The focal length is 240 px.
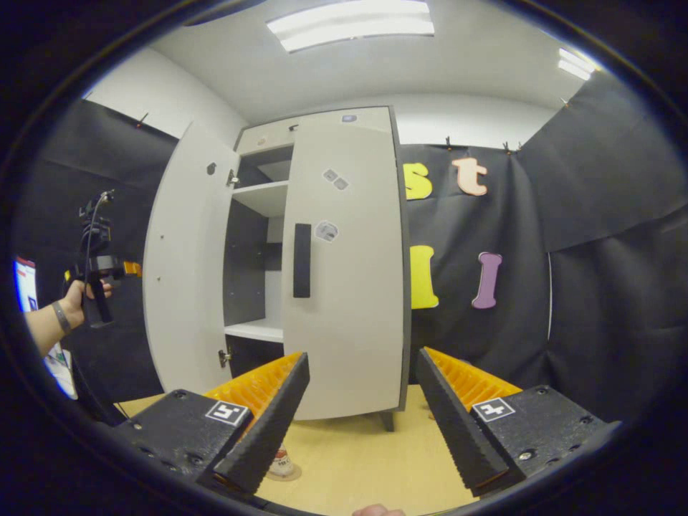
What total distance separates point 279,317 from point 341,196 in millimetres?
578

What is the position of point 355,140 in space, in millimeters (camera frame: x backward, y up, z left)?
(-515, 341, -24)

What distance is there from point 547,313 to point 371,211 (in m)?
1.097

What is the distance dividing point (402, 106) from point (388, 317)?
180.5 centimetres

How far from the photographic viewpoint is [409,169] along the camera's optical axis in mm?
1132

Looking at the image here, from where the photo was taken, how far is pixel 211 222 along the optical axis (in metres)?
0.544

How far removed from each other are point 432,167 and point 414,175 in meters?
0.127

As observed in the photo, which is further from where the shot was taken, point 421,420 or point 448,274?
point 448,274

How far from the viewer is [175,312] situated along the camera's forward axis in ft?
1.328

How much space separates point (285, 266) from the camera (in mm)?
448

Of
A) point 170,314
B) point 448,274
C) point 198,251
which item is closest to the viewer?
point 170,314

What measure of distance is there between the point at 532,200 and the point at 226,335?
151.0cm

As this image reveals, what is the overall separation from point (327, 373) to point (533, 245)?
1.131 metres

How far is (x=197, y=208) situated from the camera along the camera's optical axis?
1.583 ft

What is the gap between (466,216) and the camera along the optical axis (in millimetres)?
982

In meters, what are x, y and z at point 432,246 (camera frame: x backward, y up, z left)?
(-1.003, 0.064, -0.407)

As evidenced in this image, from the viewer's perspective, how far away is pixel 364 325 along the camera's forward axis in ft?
1.499

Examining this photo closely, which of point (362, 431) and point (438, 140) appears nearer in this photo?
point (362, 431)

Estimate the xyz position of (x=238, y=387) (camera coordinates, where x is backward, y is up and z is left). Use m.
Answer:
(-0.090, -0.073, 0.055)

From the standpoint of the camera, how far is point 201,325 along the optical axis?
0.482 metres

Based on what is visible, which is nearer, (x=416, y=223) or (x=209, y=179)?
(x=209, y=179)

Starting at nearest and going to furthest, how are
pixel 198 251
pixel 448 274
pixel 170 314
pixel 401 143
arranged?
pixel 170 314 < pixel 198 251 < pixel 448 274 < pixel 401 143

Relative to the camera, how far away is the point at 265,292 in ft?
2.769
